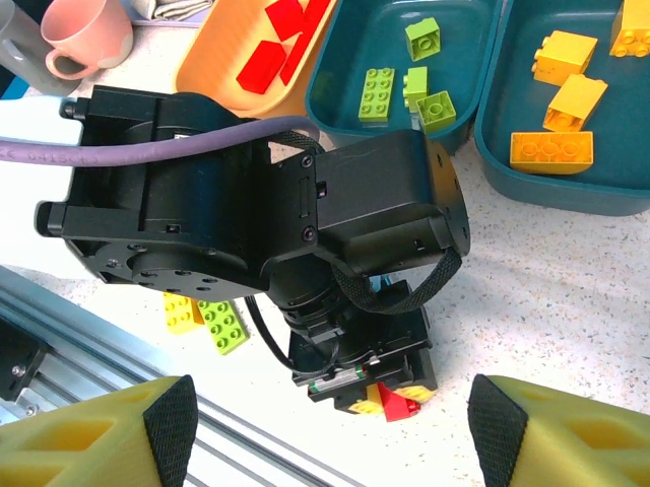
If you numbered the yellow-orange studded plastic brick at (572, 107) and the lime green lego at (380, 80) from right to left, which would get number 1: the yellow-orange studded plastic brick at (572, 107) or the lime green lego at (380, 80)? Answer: The yellow-orange studded plastic brick
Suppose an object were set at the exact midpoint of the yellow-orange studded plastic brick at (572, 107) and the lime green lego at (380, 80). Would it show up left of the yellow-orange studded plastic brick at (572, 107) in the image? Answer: Yes
